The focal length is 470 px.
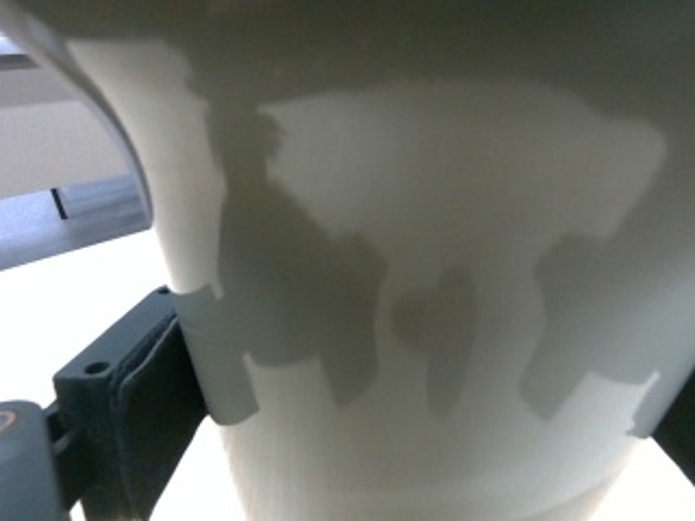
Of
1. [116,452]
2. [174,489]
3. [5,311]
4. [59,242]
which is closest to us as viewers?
[116,452]

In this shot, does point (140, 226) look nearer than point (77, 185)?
Yes

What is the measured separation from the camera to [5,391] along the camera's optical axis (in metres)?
0.26

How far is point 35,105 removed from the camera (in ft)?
4.25

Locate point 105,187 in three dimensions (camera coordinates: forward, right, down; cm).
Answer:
(221.4, -110.5, -33.3)

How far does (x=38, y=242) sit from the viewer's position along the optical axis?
1.77 meters

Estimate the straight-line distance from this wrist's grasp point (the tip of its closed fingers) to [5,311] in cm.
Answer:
32.2

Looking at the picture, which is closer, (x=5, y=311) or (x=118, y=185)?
(x=5, y=311)

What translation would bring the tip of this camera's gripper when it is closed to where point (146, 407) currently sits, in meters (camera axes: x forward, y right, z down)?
(-0.042, -0.046, 0.014)

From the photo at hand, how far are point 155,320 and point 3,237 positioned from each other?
83.79 inches

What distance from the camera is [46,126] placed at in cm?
133.0

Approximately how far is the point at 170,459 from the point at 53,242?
1990 millimetres

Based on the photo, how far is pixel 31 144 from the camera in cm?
132.3

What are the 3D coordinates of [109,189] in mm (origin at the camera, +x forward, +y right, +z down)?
(2197, -1077, -321)

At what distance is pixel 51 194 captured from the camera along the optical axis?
6.400ft

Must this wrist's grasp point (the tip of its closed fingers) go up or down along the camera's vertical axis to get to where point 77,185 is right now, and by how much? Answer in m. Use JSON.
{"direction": "up", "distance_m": 0.353}

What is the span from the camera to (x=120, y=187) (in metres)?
2.21

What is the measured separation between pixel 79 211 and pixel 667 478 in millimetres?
2211

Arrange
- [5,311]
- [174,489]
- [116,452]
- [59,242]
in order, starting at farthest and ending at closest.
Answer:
[59,242] → [5,311] → [174,489] → [116,452]

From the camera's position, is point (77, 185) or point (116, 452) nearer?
point (116, 452)

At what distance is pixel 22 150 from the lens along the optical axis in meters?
1.32

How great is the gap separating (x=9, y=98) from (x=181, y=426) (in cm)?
151.4

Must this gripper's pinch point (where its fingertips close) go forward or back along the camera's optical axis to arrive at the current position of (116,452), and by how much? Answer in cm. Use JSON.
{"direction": "back", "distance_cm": 4.6}

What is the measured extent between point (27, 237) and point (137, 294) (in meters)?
1.80

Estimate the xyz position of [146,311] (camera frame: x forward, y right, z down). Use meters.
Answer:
(0.082, -0.034, 0.009)

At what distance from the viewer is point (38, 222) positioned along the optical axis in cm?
191.0
